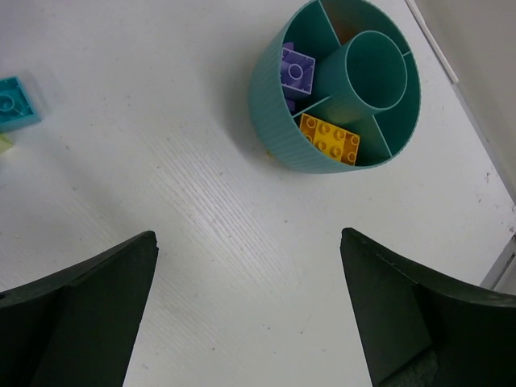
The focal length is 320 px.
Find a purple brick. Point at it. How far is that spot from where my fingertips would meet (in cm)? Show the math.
Where the fingertips would meet: pixel (248, 237), depth ~ 14.9 cm
Purple brick: pixel (298, 66), depth ~ 26.1 cm
Forward = object depth - fingertip depth = 26.1 - 14.9 = 11.2 cm
Right of the fingertips ~ 3.7 cm
Down from the fingertips ~ -12.6 cm
Distance = sqrt(forward**2 + right**2 + down**2) = sqrt(11.2**2 + 3.7**2 + (-12.6)**2) = 17.3 cm
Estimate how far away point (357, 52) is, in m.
0.27
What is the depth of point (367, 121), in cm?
27.5
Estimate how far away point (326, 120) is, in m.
0.29
